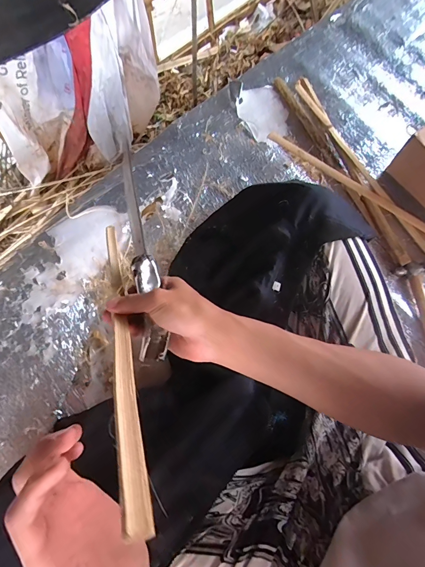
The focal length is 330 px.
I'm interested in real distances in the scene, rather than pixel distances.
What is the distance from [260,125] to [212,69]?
0.833m

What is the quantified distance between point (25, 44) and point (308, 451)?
3.557 feet

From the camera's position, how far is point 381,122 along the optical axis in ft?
2.416

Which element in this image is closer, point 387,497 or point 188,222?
point 387,497

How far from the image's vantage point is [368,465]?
0.414m

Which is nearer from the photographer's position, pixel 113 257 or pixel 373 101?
pixel 113 257

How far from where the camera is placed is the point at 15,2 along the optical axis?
73.5 centimetres

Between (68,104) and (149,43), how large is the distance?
1.055ft

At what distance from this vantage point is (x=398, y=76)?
757 millimetres

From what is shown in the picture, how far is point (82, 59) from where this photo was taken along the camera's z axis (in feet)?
3.069

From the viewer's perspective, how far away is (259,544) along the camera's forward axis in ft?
1.339

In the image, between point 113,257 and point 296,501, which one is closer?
point 296,501

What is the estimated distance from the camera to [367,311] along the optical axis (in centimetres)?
48.5

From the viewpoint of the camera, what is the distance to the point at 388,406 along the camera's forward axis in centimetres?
33.9

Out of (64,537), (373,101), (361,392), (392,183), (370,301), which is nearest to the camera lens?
(64,537)

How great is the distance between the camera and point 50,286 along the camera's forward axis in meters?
0.621

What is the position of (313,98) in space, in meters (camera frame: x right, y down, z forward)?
(0.220, -0.402, 0.725)

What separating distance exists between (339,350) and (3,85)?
42.67 inches

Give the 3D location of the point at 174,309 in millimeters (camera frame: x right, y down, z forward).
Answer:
(-39, 27, 348)

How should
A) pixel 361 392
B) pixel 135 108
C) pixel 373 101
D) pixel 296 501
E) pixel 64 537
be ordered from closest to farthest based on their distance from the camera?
pixel 64 537
pixel 361 392
pixel 296 501
pixel 373 101
pixel 135 108

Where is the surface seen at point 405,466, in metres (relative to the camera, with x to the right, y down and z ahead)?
(0.228, 0.216, 0.395)

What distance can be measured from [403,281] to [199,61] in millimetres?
1263

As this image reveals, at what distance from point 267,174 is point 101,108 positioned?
2.236 ft
